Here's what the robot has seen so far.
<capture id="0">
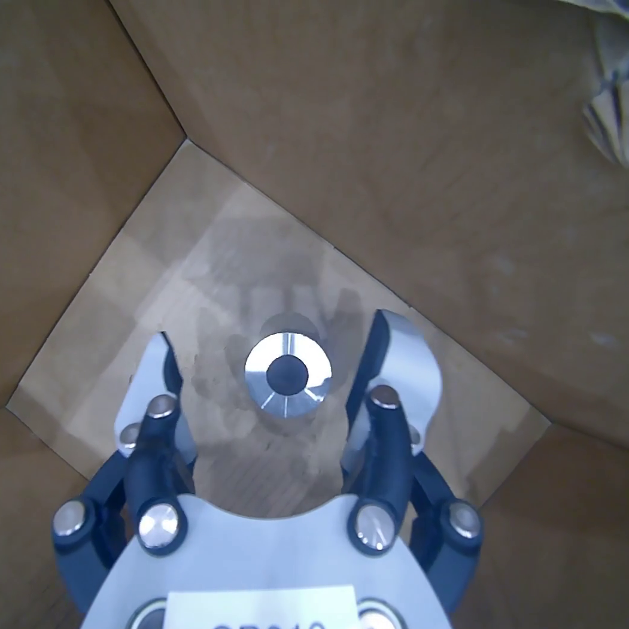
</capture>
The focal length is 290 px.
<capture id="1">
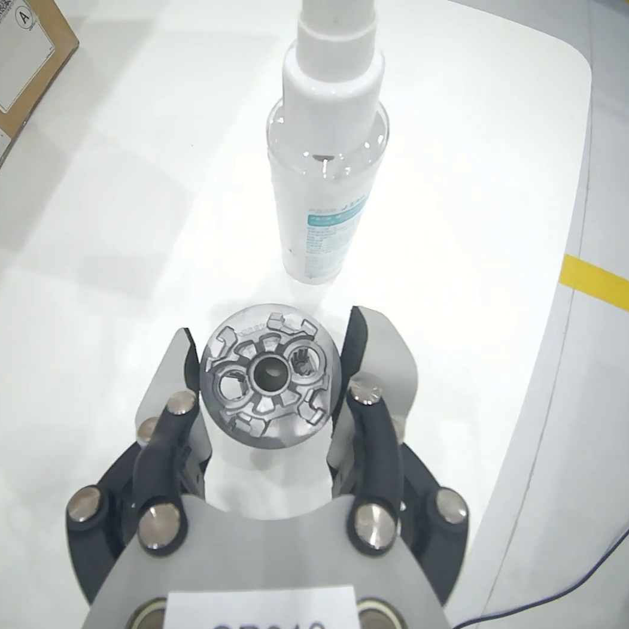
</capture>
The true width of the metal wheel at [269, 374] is 5.2 cm.
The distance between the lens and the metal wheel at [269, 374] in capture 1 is 10.6 cm.
